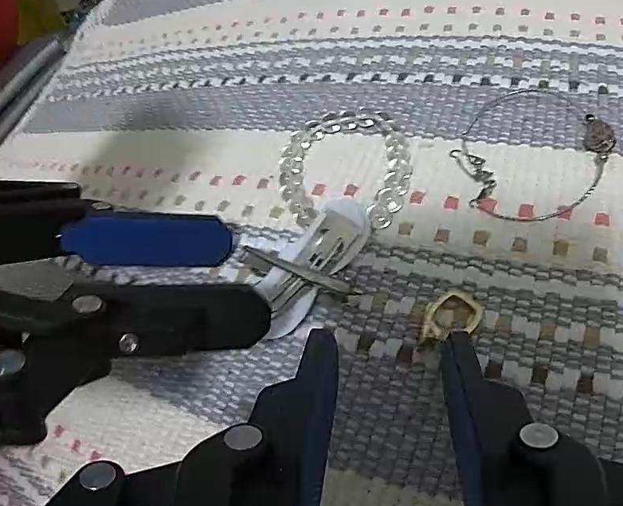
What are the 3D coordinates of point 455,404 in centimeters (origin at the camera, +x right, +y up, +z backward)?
(2.9, -3.2, -9.5)

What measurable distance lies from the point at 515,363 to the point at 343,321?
0.176 feet

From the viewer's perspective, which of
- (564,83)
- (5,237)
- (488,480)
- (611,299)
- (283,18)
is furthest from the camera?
(283,18)

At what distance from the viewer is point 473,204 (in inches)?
6.18

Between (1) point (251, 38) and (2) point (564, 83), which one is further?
(1) point (251, 38)

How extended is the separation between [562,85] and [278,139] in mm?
125

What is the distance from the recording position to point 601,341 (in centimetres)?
11.7

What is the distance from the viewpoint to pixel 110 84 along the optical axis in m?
0.314

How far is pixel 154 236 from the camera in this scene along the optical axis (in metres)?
0.164

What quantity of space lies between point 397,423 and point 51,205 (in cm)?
13.4

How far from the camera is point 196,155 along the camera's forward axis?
0.746 feet

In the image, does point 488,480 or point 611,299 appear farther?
point 611,299

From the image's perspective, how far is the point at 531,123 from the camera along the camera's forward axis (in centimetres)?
17.1

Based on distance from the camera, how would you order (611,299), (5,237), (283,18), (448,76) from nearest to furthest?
1. (611,299)
2. (5,237)
3. (448,76)
4. (283,18)

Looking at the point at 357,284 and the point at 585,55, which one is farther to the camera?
the point at 585,55

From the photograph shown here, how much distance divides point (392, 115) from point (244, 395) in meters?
0.126

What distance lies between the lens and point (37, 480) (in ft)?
0.509

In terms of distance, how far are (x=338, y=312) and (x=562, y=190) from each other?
0.086 m

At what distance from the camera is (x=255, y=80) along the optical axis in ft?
0.815

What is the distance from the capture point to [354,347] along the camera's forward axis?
0.476ft

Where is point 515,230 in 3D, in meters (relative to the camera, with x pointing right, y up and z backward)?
(0.065, 0.007, -0.147)

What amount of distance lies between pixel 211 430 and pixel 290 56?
0.193 meters

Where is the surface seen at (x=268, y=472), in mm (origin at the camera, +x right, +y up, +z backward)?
(-8, -38, -78)
